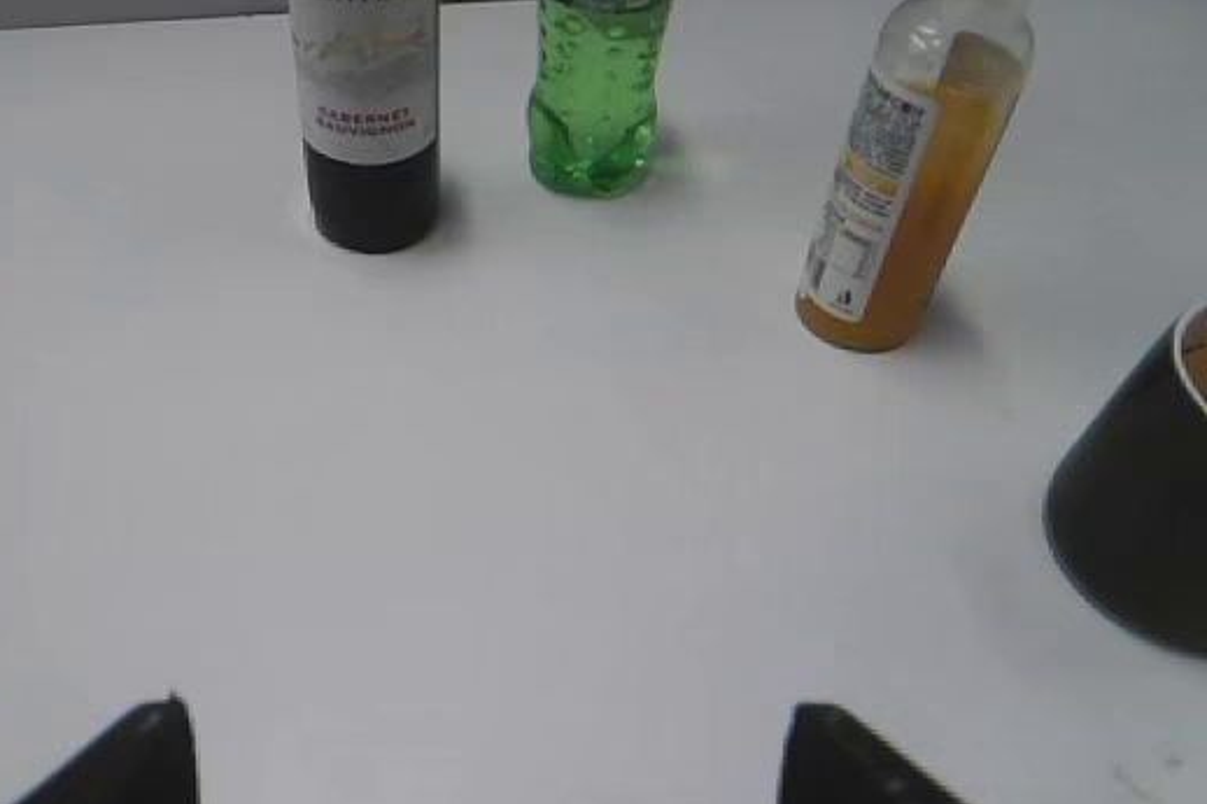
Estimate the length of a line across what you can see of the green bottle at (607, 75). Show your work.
True span ≈ 5.4 cm
Opposite edges: (539, 71), (653, 79)
Apparent span = √((653 − 539)² + (79 − 71)²) = 114 px
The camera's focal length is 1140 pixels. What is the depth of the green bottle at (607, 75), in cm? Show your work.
Depth = focal length × true span ÷ apparent span = 1140 × 5.4 ÷ 114 = 54.0 cm
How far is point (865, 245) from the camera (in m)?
0.464
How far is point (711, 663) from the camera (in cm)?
40.3
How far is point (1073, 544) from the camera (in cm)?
41.3
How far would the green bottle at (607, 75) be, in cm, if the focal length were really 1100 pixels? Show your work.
Depth = focal length × true span ÷ apparent span = 1100 × 5.4 ÷ 114 = 52.1 cm
